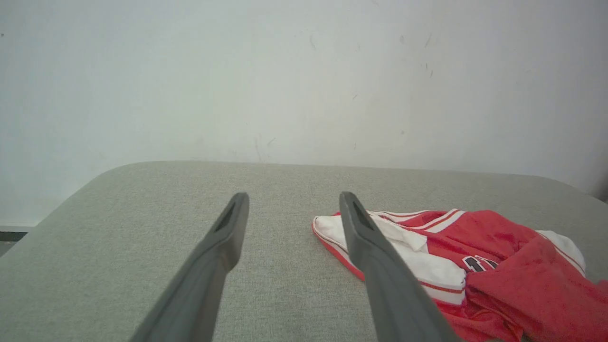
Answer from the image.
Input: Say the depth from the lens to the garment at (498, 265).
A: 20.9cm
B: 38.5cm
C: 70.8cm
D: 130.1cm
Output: A
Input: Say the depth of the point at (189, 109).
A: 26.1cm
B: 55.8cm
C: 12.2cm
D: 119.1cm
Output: B
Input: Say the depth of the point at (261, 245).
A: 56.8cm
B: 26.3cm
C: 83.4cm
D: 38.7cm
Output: B
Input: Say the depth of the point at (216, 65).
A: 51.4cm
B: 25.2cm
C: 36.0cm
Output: A
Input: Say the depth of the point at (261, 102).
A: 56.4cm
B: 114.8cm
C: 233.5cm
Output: A
